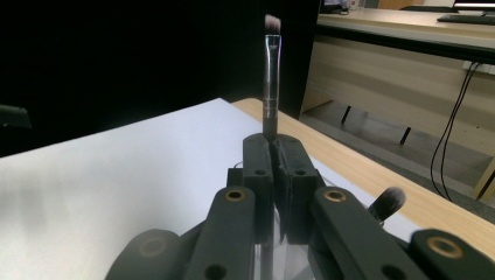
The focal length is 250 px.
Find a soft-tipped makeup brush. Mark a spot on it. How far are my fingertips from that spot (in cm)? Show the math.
Where the fingertips would meet: pixel (267, 154), depth ≈ 11.2 cm
Soft-tipped makeup brush: pixel (272, 21), depth ≈ 10.6 cm
Ahead = object depth - fingertip depth = 10.6 - 11.2 = -0.6 cm
Right of the fingertips ≈ 0.2 cm
Down from the fingertips ≈ -5.6 cm
Total distance = √(ahead² + right² + down²) = √((-0.6)² + 0.2² + (-5.6)²) = 5.6 cm
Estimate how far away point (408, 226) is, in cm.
30.4
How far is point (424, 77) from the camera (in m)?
1.184
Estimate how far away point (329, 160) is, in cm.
45.3
